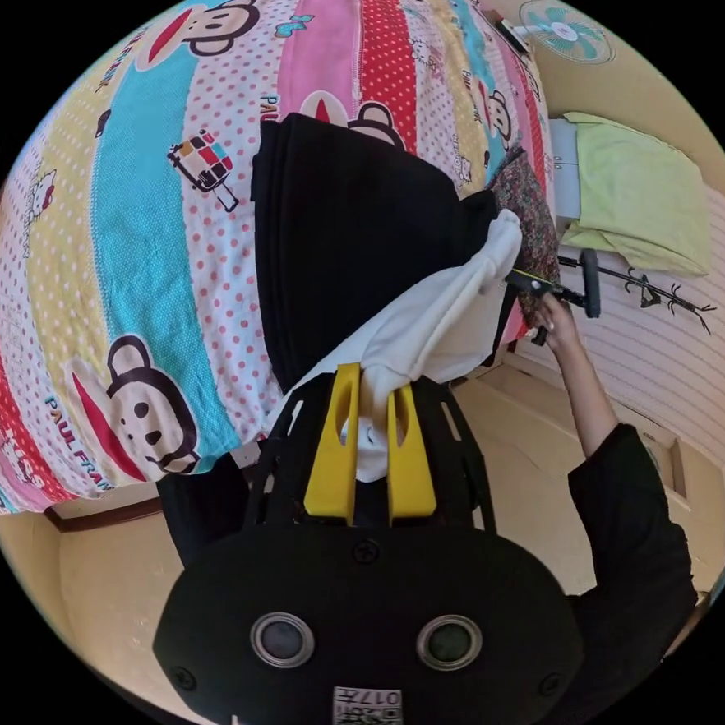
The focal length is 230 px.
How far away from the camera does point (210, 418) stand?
25.7cm

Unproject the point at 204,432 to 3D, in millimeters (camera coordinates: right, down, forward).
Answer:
(-209, 89, 256)

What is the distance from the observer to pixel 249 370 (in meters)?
0.27

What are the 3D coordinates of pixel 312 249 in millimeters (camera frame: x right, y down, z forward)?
(-57, -127, 243)

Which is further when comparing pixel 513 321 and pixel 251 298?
pixel 513 321

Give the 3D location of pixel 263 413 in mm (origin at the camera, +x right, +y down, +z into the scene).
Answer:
(-136, 68, 297)

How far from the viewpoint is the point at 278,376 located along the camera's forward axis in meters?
0.28

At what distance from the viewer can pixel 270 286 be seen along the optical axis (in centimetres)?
23.8

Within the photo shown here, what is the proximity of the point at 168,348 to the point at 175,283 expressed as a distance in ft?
0.23

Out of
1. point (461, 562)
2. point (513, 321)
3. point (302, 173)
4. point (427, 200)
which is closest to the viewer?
point (461, 562)

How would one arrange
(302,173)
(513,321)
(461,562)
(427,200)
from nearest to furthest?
(461,562) < (302,173) < (427,200) < (513,321)

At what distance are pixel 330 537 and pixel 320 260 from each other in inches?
10.34

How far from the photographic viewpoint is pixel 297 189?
207 millimetres

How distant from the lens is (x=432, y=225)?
30.7cm

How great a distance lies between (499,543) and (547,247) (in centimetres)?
89.2

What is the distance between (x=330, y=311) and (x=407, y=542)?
0.26m

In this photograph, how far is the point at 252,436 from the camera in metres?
0.30

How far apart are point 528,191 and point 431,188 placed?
46.2cm

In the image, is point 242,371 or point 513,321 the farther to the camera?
point 513,321

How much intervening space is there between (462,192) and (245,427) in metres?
0.55

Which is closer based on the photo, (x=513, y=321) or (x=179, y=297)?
(x=179, y=297)

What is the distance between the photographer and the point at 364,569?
0.135 feet

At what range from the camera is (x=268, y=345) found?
0.26 meters
